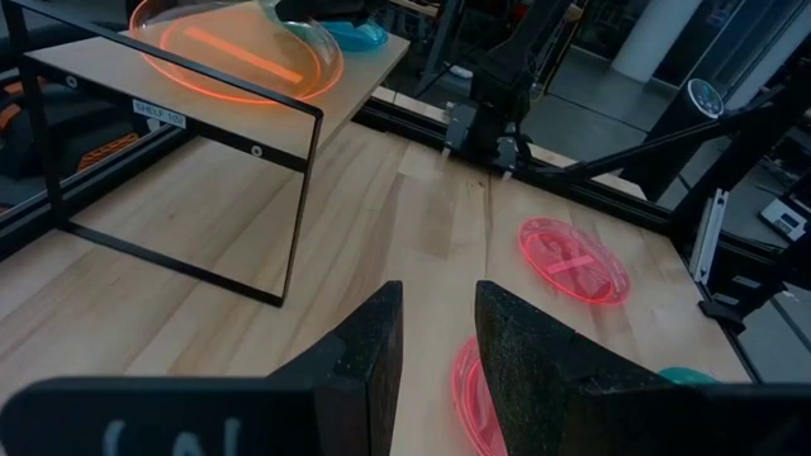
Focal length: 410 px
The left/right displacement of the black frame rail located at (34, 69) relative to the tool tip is 25.5 cm left.
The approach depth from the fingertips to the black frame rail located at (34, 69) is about 19.0 cm.
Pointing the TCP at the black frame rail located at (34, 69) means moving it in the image up.
